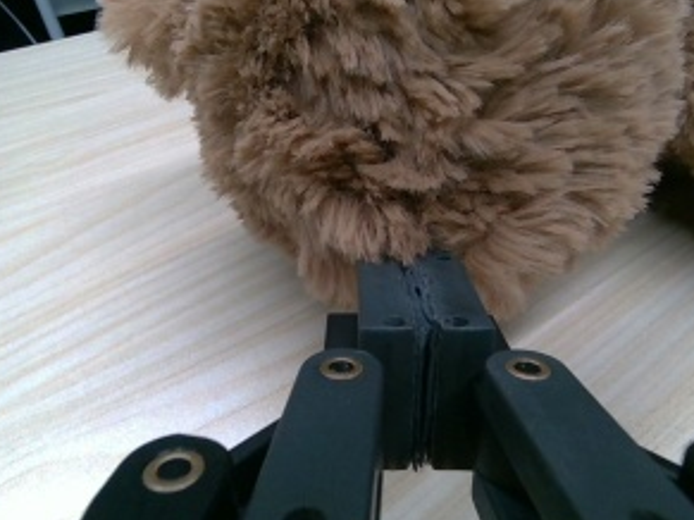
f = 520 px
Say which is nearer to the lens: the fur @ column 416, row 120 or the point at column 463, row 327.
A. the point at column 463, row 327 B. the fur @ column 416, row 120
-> A
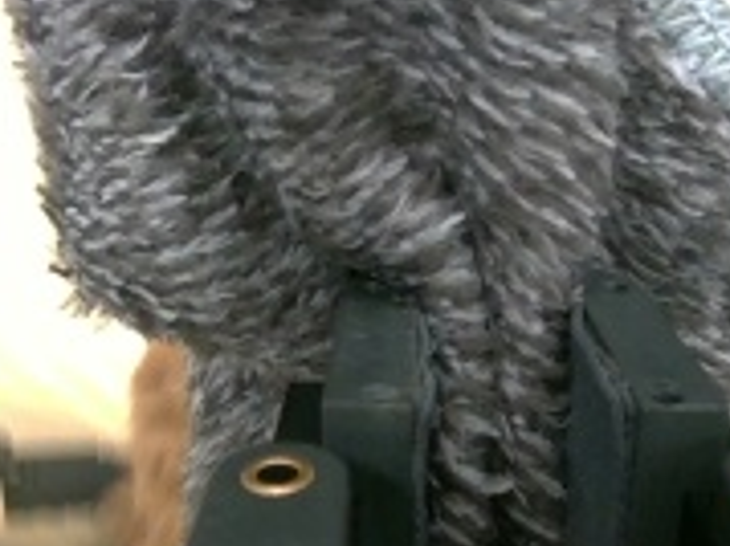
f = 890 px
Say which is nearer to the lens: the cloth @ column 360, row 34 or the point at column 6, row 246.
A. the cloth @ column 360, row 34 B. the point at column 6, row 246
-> A
